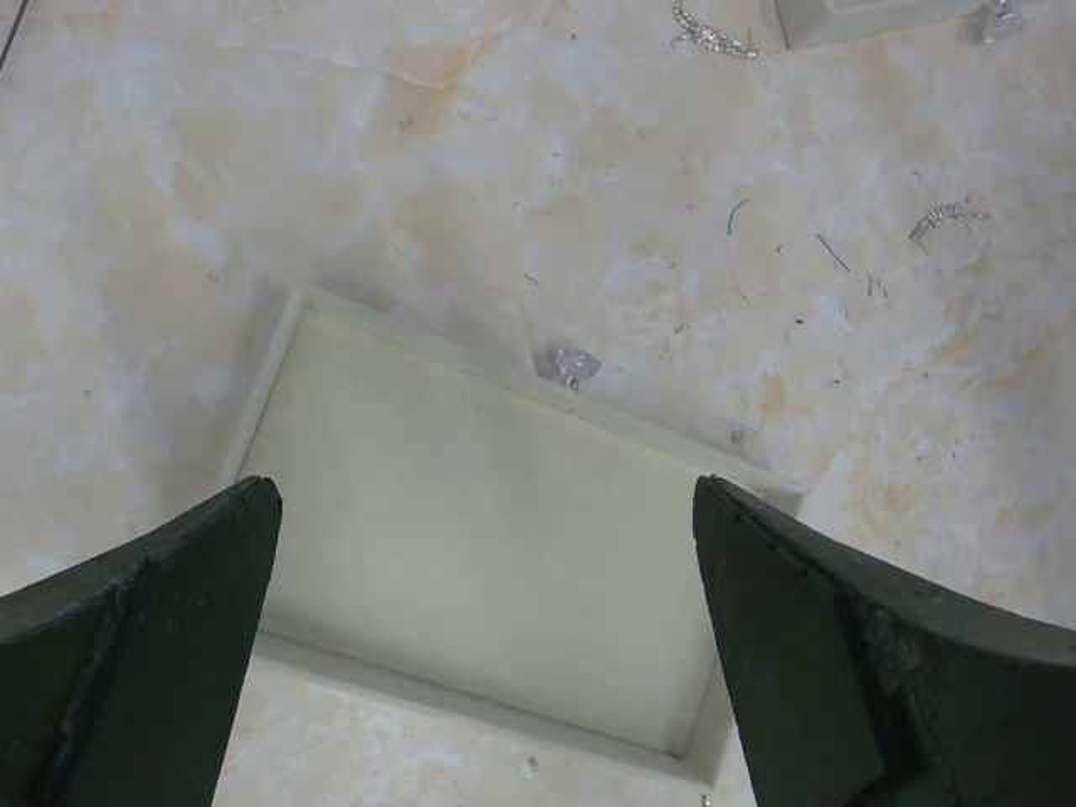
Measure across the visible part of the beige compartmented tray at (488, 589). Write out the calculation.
Actual size ≈ 13.8 cm
Edges: (435, 710), (557, 385)
Size in pixels = sqrt((557 - 435)^2 + (710 - 385)^2) = 347 px
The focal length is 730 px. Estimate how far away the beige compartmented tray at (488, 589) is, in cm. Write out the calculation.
Depth = focal length * actual size / size in pixels = 730 * 13.8 / 347 = 29.0 cm
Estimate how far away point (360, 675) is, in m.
0.281
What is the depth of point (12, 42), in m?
0.267
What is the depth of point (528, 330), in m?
0.310
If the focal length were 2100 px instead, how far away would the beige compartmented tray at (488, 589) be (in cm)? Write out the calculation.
Depth = focal length * actual size / size in pixels = 2100 * 13.8 / 347 = 83.5 cm
